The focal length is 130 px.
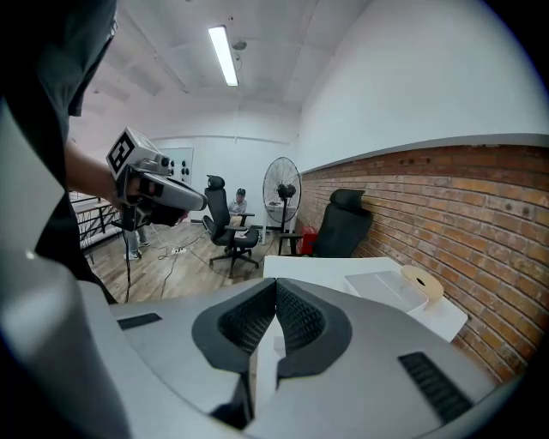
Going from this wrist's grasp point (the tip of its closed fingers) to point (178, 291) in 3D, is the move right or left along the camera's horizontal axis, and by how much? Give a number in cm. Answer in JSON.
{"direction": "left", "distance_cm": 101.5}

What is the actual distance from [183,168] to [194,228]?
94.69 inches

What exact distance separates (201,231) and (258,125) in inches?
107.15

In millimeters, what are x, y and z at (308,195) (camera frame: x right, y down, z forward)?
(602, -409, 2333)

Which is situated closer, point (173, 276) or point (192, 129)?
point (173, 276)

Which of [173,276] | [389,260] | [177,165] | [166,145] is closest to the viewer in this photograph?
[389,260]

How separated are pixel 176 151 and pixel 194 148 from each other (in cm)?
118.7

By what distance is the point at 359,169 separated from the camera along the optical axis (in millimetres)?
1027

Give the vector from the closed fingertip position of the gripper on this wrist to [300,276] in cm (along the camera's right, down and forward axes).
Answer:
(11.2, 19.4, 40.5)

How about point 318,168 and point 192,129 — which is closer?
point 318,168

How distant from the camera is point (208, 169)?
2762 millimetres

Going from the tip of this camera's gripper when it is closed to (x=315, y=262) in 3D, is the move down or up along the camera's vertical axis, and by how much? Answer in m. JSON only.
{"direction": "down", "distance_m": 0.177}

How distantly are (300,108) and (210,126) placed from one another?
7.184 ft

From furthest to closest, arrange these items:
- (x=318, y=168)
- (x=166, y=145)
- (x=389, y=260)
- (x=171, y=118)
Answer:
(x=166, y=145)
(x=171, y=118)
(x=318, y=168)
(x=389, y=260)

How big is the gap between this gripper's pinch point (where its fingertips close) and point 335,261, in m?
0.649

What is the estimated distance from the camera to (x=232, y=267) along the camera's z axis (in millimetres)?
1505

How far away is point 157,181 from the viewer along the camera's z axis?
0.460 feet

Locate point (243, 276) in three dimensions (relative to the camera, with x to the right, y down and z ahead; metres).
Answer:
(-0.399, 0.732, 1.505)

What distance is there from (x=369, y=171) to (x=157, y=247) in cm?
301.3

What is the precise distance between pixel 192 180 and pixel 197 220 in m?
1.007

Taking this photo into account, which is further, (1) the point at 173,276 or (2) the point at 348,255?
(1) the point at 173,276

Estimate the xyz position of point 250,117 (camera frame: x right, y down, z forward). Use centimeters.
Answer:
(-56.8, -230.0, 256.2)

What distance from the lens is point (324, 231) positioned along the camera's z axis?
1.185 metres

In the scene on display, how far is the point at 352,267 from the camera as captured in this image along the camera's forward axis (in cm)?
58.4

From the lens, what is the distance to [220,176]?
281.5 cm

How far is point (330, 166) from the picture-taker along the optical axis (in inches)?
61.77

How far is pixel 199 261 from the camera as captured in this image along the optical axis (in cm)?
165.4
